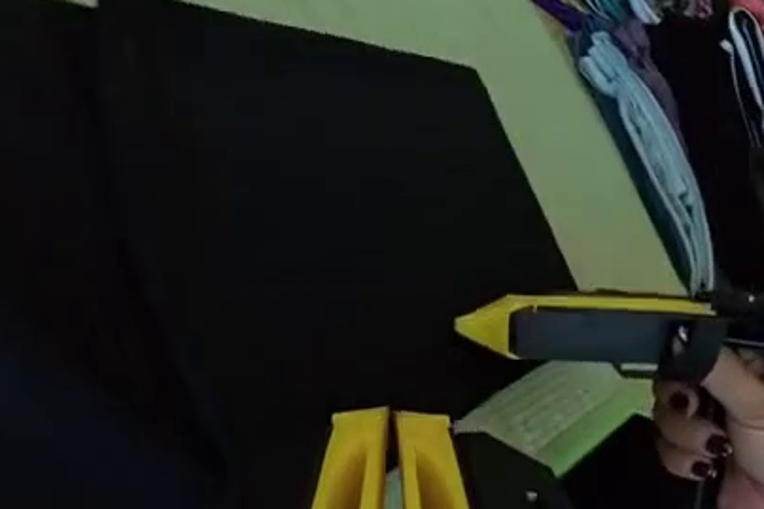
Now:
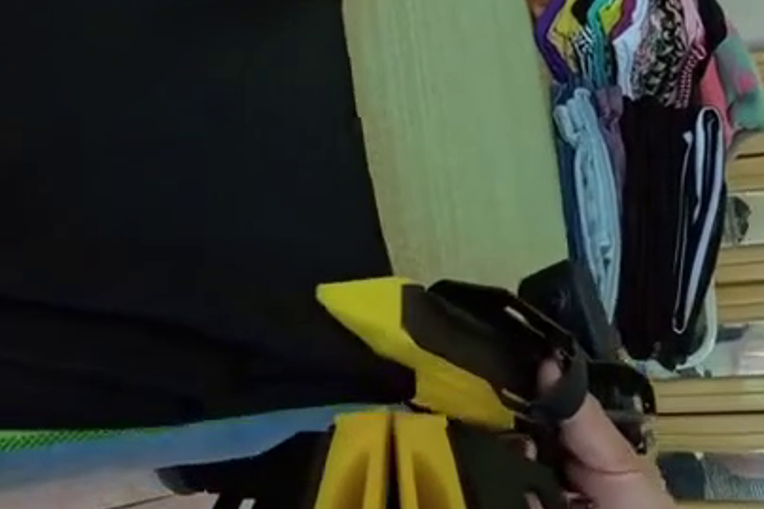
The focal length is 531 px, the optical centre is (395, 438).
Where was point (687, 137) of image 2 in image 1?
[725, 45]
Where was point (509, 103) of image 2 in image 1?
[528, 77]
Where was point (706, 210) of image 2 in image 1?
out of view
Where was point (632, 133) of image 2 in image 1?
[668, 61]
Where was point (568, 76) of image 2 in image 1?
[580, 22]
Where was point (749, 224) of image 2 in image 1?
out of view
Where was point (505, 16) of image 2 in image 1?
out of view
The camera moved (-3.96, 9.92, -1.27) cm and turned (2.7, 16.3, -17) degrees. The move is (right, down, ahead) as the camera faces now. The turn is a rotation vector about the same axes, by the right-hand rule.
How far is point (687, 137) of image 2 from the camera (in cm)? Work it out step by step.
In image 1: (725, 45)
Lens distortion: too large to triangulate
Depth by eye ≈ 71.7 cm
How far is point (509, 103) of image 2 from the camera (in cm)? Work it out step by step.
In image 1: (528, 77)
Lens distortion: too large to triangulate
Depth by eye ≈ 63.8 cm
